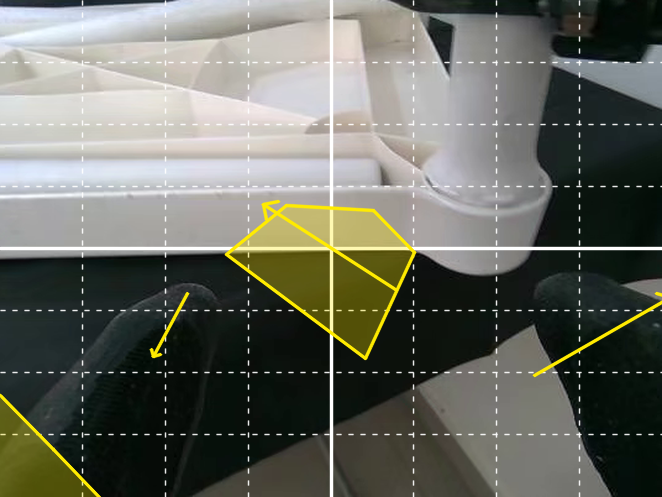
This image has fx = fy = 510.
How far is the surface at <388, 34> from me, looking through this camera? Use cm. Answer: Depth: 44.3 centimetres.
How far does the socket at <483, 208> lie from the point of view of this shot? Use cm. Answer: That's 22.7 centimetres.
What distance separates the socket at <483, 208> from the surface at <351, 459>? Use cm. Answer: Approximately 76.8 centimetres.
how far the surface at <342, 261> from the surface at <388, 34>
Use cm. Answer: About 27.4 centimetres, straight-line.
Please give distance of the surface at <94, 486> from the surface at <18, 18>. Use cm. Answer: About 50.5 centimetres.
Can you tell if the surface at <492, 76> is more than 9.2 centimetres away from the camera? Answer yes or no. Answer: yes
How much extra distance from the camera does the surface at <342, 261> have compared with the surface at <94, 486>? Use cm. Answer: 19.8 centimetres farther.
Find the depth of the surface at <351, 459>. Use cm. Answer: Somewhere near 88.9 centimetres.
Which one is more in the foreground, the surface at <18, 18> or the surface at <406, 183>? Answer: The surface at <406, 183>, I think.
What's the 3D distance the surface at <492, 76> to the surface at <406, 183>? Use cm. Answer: Around 7.0 centimetres, point to point.
